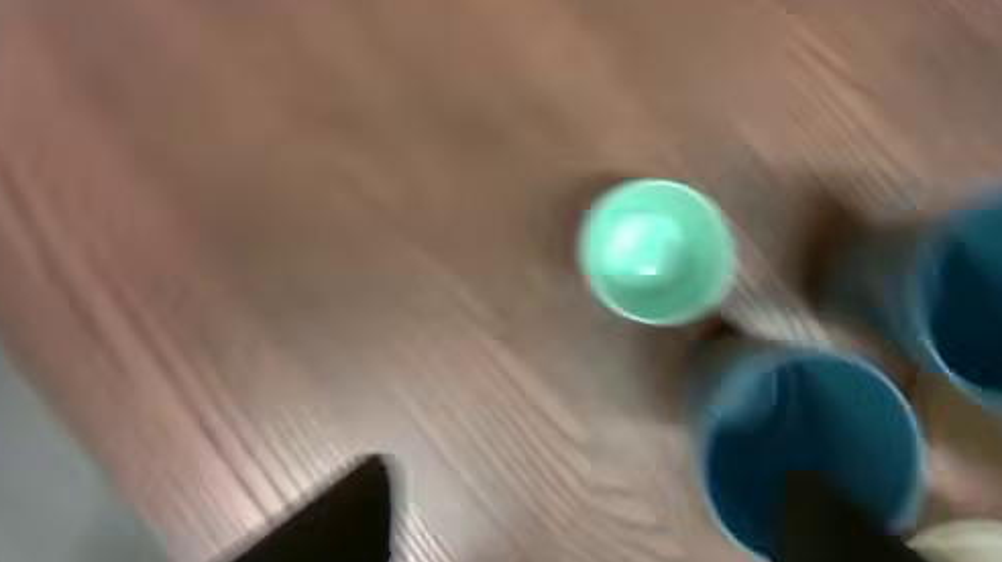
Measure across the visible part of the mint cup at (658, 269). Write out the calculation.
Physical size ≈ 8.2 cm
Endpoints: (658, 178), (658, 324)
Size in pixels = 324 − 178 = 146 px
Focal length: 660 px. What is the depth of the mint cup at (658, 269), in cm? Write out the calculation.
Distance from the camera = focal length × physical size / size in pixels = 660 × 8.2 / 146 = 37.1 cm
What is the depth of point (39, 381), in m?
0.430
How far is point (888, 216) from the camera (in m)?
0.433
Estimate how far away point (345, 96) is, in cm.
43.3
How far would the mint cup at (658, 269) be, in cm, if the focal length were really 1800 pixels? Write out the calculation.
Distance from the camera = focal length × physical size / size in pixels = 1800 × 8.2 / 146 = 101.1 cm
